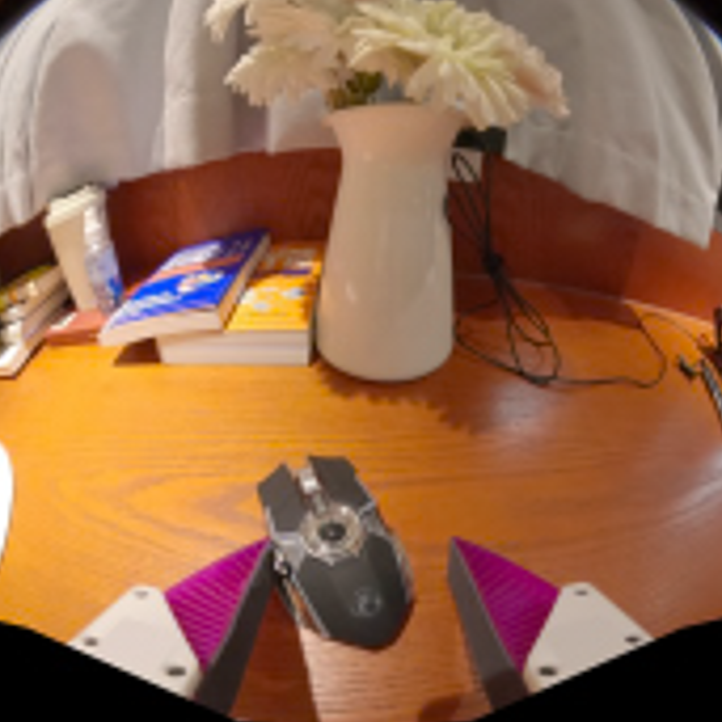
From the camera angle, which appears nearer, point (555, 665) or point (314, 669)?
point (555, 665)

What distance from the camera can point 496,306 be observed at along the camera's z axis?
0.437 metres

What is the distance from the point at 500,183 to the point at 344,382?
331 millimetres

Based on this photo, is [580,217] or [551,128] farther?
[580,217]

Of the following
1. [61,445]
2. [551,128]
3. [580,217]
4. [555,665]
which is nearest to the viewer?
[555,665]

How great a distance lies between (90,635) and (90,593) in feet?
0.511

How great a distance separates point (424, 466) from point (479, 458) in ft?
0.140

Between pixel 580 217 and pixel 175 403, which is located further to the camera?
pixel 580 217

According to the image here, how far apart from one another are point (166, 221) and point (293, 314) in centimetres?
28.9

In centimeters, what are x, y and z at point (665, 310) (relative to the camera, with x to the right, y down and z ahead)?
(55.9, -11.3, 49.8)

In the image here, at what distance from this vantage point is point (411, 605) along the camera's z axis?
6.49 inches

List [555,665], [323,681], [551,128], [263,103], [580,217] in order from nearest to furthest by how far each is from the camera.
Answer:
1. [555,665]
2. [323,681]
3. [263,103]
4. [551,128]
5. [580,217]

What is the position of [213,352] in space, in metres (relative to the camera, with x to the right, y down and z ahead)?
(-0.136, -0.010, 0.324)

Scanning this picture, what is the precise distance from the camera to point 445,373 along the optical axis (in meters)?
0.328

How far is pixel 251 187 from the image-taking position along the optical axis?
429 millimetres

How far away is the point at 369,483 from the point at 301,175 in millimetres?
378

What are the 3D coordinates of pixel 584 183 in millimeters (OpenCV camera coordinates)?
(216, -180, 278)

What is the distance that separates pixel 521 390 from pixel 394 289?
148mm

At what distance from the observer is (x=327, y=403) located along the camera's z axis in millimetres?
294

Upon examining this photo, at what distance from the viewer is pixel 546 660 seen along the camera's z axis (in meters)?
0.057

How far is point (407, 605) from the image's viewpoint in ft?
0.507

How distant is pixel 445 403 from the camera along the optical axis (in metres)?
0.296

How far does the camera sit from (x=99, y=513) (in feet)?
0.652
